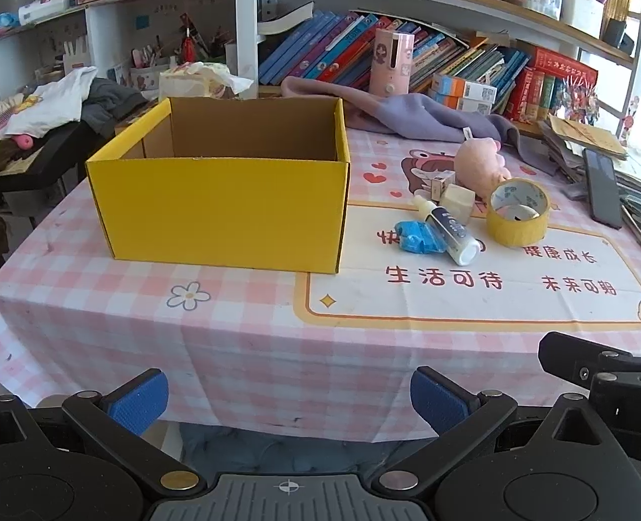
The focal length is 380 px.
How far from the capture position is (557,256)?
1.404 ft

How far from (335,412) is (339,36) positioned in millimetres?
747

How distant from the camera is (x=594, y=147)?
583mm

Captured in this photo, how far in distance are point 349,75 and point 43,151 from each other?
66.8cm

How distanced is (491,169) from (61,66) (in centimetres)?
120.2

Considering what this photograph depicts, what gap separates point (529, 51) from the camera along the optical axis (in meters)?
0.727

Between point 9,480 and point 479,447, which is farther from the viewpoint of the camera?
point 479,447

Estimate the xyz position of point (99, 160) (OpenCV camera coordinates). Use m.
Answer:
(-0.196, -0.093, 0.284)

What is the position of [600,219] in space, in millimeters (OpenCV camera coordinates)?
(498, -80, 523)

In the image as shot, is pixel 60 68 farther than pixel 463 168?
Yes

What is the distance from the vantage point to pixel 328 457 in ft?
2.815

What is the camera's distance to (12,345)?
0.346m

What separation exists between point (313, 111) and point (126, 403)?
0.433 meters

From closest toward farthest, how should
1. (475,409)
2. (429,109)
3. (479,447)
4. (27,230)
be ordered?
1. (479,447)
2. (475,409)
3. (429,109)
4. (27,230)

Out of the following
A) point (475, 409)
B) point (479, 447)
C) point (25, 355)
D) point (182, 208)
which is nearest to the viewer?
point (479, 447)

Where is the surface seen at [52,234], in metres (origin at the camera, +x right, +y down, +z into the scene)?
(-0.338, -0.038, 0.386)

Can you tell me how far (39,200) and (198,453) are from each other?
0.935 m

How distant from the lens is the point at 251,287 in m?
0.343

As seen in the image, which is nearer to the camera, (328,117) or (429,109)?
(328,117)

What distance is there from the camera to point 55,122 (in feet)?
1.922

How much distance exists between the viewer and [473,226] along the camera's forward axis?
45.9 centimetres

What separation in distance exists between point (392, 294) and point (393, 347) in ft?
0.204

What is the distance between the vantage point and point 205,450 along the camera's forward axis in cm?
84.3
